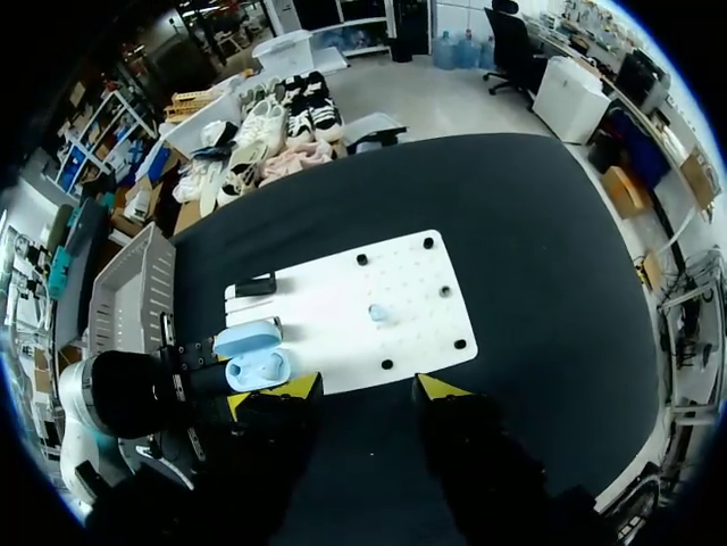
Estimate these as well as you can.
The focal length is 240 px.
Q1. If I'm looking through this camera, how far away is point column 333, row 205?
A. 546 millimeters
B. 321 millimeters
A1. B. 321 millimeters

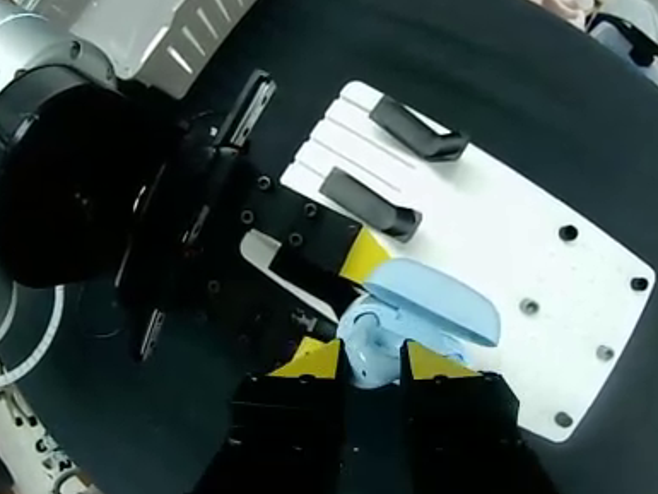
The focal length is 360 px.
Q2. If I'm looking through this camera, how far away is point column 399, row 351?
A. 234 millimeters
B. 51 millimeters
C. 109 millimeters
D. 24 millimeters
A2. C. 109 millimeters

